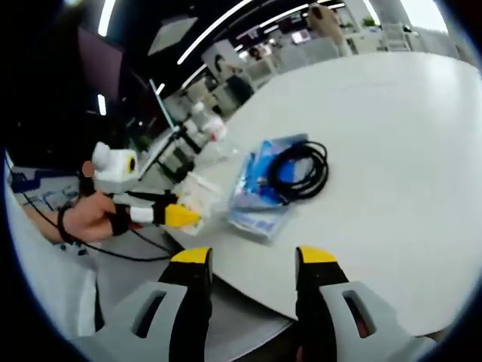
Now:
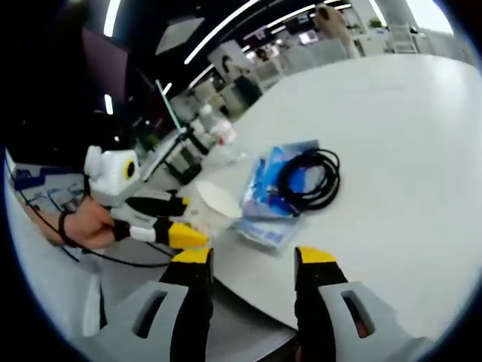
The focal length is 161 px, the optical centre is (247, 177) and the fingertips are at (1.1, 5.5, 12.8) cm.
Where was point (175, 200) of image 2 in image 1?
[169, 195]
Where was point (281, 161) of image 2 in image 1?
[271, 154]
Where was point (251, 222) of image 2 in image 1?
[242, 212]
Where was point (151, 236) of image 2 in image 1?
[150, 215]
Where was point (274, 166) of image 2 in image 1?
[264, 159]
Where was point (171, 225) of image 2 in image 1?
[168, 206]
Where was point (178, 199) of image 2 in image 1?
[173, 195]
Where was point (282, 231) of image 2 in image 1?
[273, 221]
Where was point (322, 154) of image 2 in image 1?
[311, 147]
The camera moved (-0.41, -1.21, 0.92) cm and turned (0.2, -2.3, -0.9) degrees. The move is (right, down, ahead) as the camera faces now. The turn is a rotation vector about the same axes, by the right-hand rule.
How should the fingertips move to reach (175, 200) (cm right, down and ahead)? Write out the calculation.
In image 1: (169, 195)
Lens distortion: small
Without the rotation = (169, 195) rotated by (-0.2, 2.3, 0.9) degrees = (177, 194)
Shift in y = 194 - 200 = -6 px, too small to triangulate
Estimated depth: about 23.0 cm
Right of the camera: about -11.3 cm
Down from the camera: about 3.5 cm
Offset = (right, down, depth) - fingertips = (-11.3, 3.5, 23.0) - (1.1, 5.5, 12.8) = (-12.4, -2.0, 10.2) cm
Between the fingers? no
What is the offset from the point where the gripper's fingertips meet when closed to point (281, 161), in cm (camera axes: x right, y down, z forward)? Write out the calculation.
In image 1: (271, 154)
Lens distortion: small
Without the rotation = (271, 154) rotated by (-0.2, 2.3, 0.9) degrees = (278, 155)
Shift in y = 155 - 161 = -6 px, too small to triangulate
Estimated depth: about 29.0 cm
Right of the camera = (x - centre x) * depth / focal length = (281 - 247) * 29.0 / 161 = 6.1 cm
Down from the camera = (y - centre y) * depth / focal length = (161 - 177) * 29.0 / 161 = -2.9 cm
Offset = (right, down, depth) - fingertips = (6.1, -2.9, 29.0) - (1.1, 5.5, 12.8) = (5.0, -8.4, 16.2) cm
Between the fingers? no
